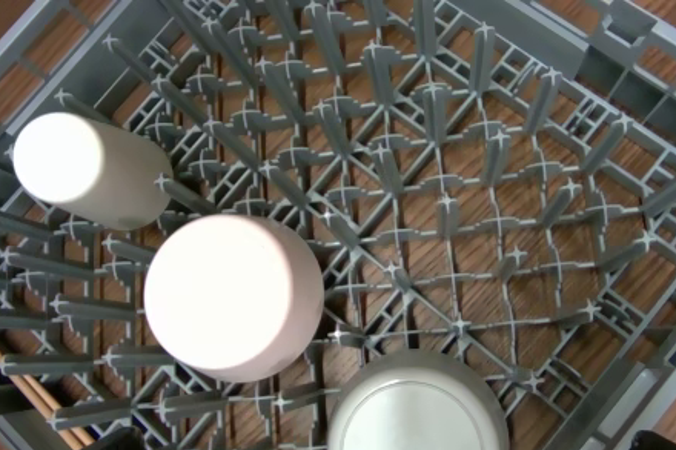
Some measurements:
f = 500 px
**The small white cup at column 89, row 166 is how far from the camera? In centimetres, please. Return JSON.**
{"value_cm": 30.7}

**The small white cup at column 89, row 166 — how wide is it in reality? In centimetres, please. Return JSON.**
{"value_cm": 6.2}

